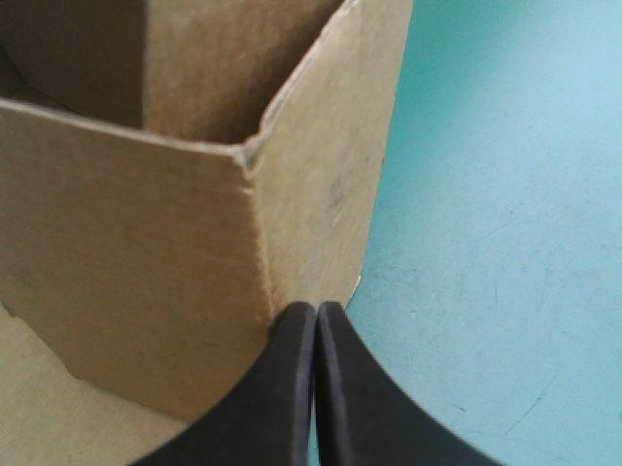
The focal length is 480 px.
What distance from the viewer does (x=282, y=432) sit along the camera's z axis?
0.218ft

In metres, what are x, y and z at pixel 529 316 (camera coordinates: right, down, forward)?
(0.111, 0.054, 0.246)

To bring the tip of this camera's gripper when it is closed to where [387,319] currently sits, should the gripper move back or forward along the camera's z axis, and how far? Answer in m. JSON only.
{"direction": "forward", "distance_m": 0.121}

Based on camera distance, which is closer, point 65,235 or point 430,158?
point 65,235

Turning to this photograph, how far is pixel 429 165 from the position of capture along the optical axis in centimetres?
30.4

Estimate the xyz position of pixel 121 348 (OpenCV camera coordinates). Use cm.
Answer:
(-6.5, 4.8, 16.7)

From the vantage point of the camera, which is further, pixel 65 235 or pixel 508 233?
pixel 508 233

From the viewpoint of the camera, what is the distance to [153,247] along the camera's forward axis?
103 mm

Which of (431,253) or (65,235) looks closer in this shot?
(65,235)

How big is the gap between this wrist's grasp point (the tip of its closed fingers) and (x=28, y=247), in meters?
0.080

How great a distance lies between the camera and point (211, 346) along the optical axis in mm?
133

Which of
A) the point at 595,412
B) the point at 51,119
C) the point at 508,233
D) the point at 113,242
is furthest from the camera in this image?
the point at 508,233

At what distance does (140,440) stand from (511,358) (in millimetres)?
175

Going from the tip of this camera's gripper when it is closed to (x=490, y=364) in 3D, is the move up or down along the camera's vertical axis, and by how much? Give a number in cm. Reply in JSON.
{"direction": "down", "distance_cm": 4.2}

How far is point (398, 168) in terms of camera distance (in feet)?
0.992

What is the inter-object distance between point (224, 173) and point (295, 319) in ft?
0.141

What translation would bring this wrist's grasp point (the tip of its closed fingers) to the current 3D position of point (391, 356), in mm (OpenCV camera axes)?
(38, 39, 111)

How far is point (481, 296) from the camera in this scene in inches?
9.93

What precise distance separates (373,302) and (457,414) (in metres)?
0.063

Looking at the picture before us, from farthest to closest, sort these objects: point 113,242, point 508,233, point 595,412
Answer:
point 508,233 → point 595,412 → point 113,242

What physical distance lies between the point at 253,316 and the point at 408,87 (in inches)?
10.70

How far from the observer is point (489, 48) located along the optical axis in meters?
0.370

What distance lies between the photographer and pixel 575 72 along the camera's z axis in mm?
355

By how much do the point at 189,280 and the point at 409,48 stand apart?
1.030 feet

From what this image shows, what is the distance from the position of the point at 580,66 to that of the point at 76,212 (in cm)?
37.2

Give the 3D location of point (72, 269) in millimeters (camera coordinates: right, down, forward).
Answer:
(-64, 16, 130)

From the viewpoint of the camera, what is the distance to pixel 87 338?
0.573 feet
